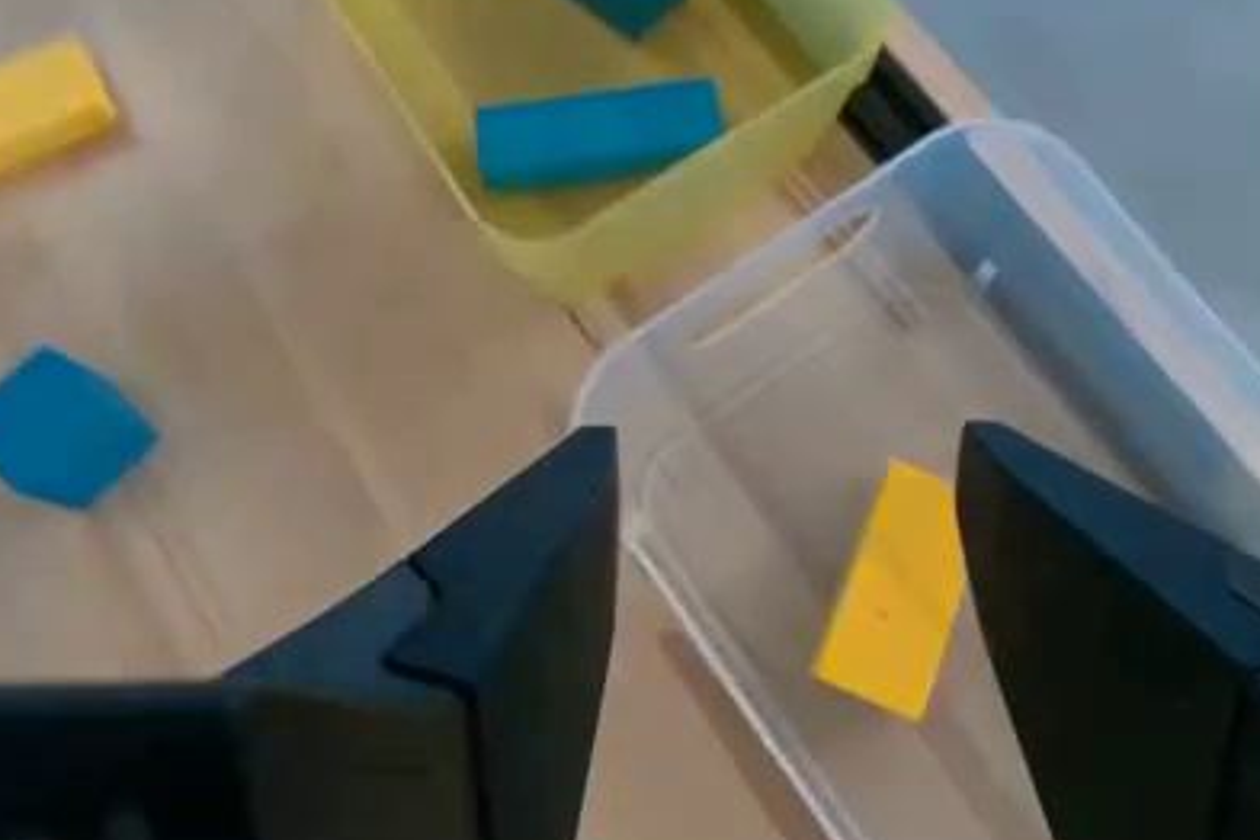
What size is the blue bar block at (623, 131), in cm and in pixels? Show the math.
True size: about 7.5 cm
Opposite edges: (480, 153), (718, 118)
Apparent size = sqrt((718 - 480)^2 + (153 - 118)^2) = 241 px
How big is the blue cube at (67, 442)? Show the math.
True size: about 4.0 cm
Opposite edges: (6, 376), (108, 487)
Apparent size = sqrt((108 - 6)^2 + (487 - 376)^2) = 151 px
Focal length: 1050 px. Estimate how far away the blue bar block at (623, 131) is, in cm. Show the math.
Depth = focal length * true size / apparent size = 1050 * 7.5 / 241 = 32.7 cm
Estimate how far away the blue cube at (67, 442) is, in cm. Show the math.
Depth = focal length * true size / apparent size = 1050 * 4.0 / 151 = 27.8 cm
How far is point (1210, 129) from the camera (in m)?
1.367
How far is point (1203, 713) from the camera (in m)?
0.063
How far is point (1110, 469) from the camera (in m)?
0.307
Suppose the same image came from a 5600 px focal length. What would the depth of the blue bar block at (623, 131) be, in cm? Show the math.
Depth = focal length * true size / apparent size = 5600 * 7.5 / 241 = 174.3 cm
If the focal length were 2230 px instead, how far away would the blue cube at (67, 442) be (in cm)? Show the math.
Depth = focal length * true size / apparent size = 2230 * 4.0 / 151 = 59.1 cm
